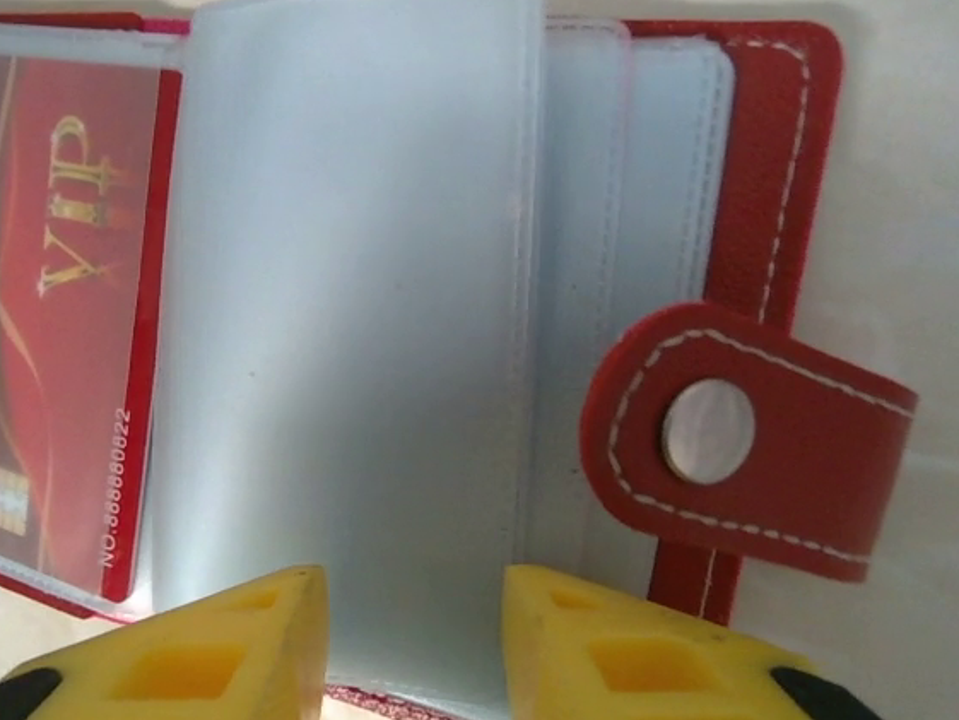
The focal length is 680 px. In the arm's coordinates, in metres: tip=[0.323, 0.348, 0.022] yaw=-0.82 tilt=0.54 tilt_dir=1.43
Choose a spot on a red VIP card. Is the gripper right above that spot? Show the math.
Red VIP card: pixel (23, 430)
Spot straight below the gripper: (416, 598)
Error right in the image ≈ -0.076 m
Error up in the image ≈ 0.019 m
Image right, in the arm's axes = (cos(yaw), sin(yaw)) = (cos(-0.82), sin(-0.82)) = (0.682, -0.731)
Image up, in the arm's axes = (-sin(yaw), cos(yaw)) = (0.731, 0.682)
Move = error right · image right + error up · image up = -0.076 · (0.682, -0.731) + 0.019 · (0.731, 0.682) = (-0.038, 0.069) m
New position = tip + move = (0.323, 0.348) + (-0.038, 0.069) = (0.285, 0.417) m
Distance to move = √((-0.038)² + 0.069²) = 0.079 m
Lined up (within 0.02 m)? 0.079 ≥ 0.02, so no
